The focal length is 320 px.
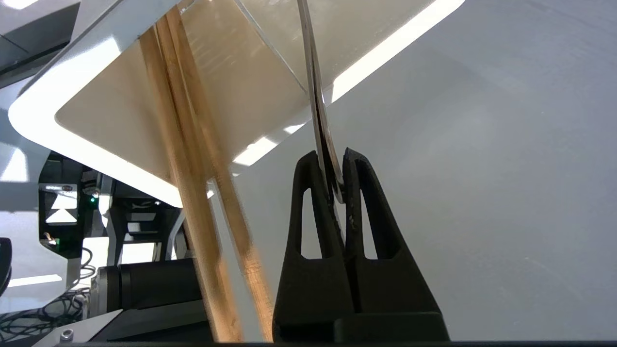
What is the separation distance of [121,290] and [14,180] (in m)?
0.25

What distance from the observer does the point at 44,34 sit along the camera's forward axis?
1.849 feet

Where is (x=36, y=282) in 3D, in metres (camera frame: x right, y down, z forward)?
(-0.519, 0.208, 0.589)

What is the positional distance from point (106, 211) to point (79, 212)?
0.06 meters

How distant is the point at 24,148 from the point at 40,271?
28.2cm

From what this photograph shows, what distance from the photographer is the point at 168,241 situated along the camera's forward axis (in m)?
0.69

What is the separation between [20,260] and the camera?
1.786 ft

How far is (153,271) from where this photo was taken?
1.374ft

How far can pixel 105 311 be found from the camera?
1.157 feet

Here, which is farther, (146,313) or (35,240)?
(35,240)

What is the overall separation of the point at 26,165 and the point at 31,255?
203mm

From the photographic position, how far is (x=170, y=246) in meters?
0.69

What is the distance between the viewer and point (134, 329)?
320mm

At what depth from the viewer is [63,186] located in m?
0.53

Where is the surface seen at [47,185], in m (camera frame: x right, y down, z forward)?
(-0.431, 0.020, 0.512)

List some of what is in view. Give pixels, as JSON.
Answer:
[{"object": "white cup", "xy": [41, 103]}, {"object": "chopsticks", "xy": [191, 159]}, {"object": "thin metal handle", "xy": [315, 96]}]
